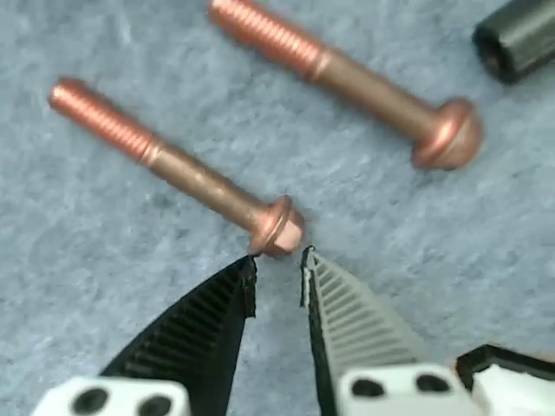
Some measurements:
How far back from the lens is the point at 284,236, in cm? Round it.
In camera coordinates, the point at 284,236 has a depth of 11 cm.
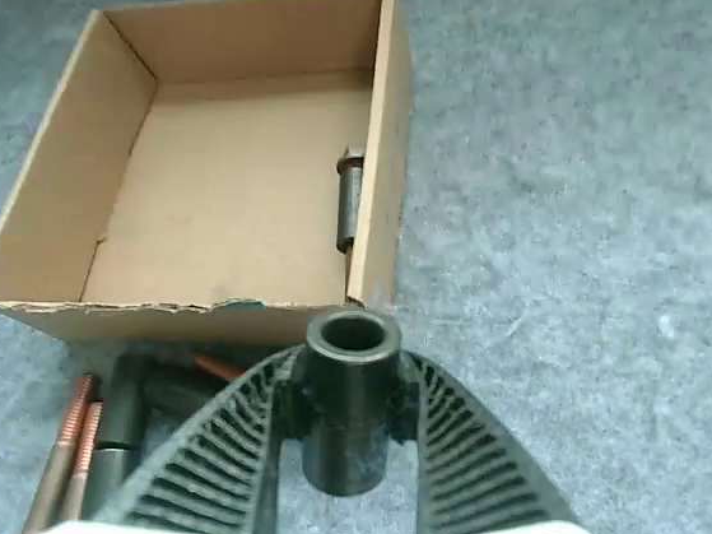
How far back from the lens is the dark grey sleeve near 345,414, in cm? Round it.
In camera coordinates, the dark grey sleeve near 345,414 has a depth of 11 cm.
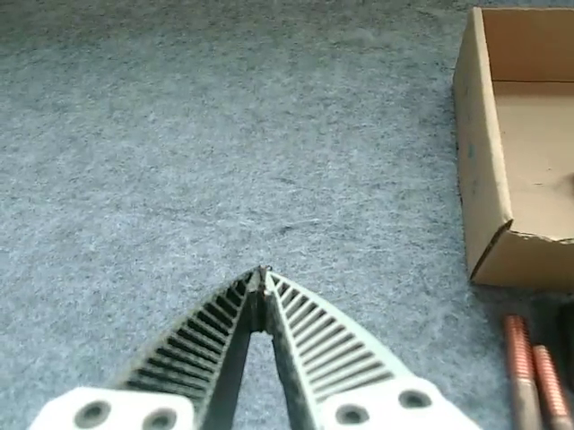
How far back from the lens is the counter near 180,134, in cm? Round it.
In camera coordinates, the counter near 180,134 has a depth of 28 cm.
